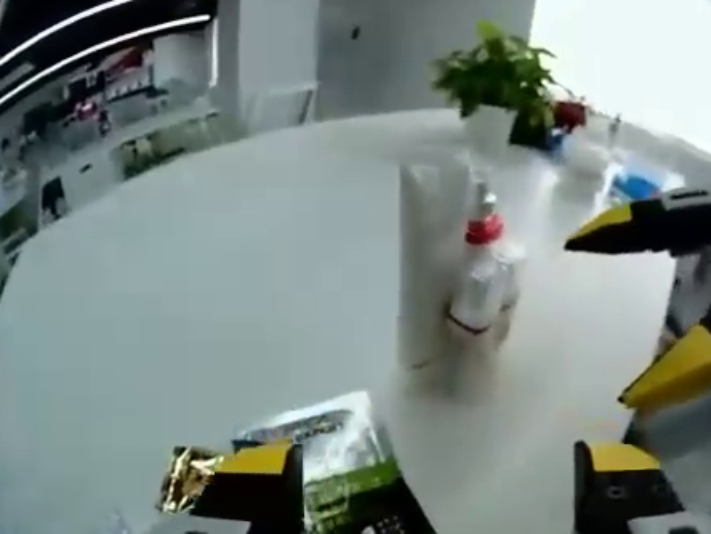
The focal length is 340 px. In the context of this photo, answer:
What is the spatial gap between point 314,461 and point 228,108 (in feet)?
9.338

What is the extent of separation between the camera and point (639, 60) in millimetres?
1274

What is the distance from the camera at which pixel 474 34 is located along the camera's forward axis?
1994 millimetres

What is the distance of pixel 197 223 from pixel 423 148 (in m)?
0.583

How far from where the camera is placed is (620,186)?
23.98 inches

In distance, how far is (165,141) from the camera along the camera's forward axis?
3414 millimetres

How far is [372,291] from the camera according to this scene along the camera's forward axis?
1.201 feet

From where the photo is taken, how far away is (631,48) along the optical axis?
50.34 inches

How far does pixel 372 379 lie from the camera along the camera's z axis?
27.1cm

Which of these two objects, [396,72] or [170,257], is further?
[396,72]

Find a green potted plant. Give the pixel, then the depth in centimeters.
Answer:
(498, 74), 75.3 centimeters

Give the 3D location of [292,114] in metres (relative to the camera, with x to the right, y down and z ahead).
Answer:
(-0.282, -0.619, 1.283)

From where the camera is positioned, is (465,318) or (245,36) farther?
(245,36)

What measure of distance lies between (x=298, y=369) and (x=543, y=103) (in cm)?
91.1

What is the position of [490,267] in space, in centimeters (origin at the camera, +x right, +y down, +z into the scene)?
(8.1, -0.1, 19.3)

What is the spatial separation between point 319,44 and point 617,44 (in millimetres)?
2644

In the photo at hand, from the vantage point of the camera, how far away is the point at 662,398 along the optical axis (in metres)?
0.082

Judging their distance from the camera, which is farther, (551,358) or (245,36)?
(245,36)
